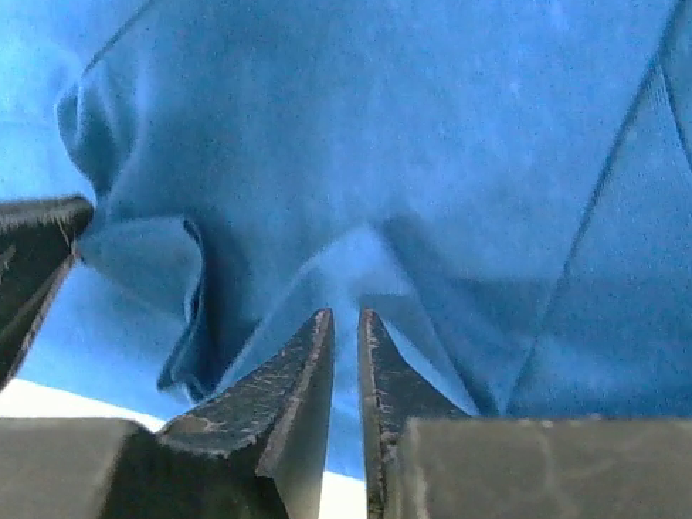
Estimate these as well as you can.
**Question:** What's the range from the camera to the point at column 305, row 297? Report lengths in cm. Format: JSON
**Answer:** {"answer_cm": 17.7}

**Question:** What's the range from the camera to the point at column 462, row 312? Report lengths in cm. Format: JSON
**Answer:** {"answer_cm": 15.5}

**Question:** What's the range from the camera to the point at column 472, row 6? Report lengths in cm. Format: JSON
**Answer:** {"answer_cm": 12.9}

